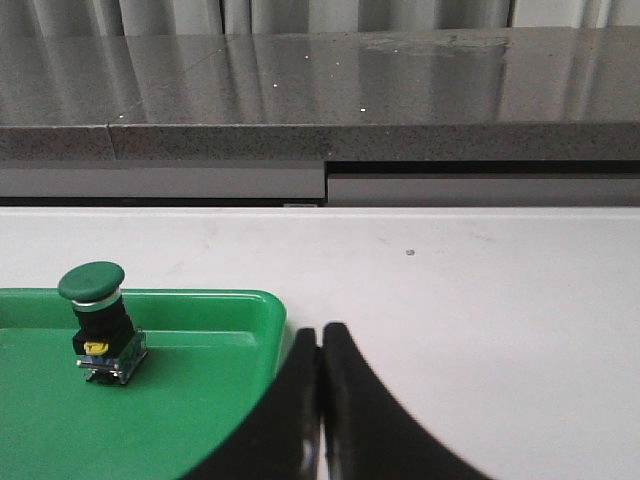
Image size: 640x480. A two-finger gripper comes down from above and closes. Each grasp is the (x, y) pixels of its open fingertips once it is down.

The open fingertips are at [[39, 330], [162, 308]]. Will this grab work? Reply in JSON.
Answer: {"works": true}

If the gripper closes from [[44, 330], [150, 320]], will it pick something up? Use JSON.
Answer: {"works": true}

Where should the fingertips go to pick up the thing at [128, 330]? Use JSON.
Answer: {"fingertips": [[51, 332], [149, 299]]}

